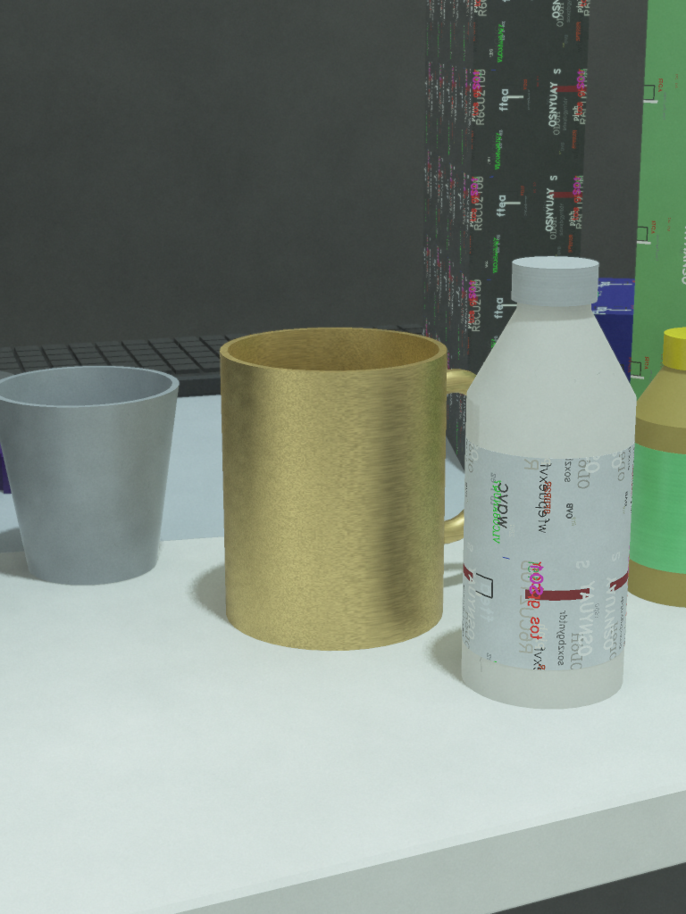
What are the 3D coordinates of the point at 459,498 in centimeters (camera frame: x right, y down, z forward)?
(6.0, 2.1, 81.2)

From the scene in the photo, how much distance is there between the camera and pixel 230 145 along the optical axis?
1.419 m

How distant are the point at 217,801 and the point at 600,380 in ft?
0.628

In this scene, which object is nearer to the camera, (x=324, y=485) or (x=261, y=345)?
(x=324, y=485)

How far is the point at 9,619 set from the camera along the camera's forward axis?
2.127 feet

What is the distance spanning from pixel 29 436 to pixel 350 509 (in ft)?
0.500

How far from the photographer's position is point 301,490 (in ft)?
1.967

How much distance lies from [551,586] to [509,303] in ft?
1.015

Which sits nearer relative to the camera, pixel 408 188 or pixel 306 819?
pixel 306 819

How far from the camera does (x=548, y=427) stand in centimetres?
53.5

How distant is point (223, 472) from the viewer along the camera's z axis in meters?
0.634

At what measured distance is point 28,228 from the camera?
136.0 cm

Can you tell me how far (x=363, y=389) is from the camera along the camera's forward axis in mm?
589

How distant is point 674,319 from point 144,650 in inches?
10.98

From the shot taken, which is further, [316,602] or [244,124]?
[244,124]

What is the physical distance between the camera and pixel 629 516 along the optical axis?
1.845ft

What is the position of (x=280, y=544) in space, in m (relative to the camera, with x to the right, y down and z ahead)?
(-0.024, 0.034, 0.609)
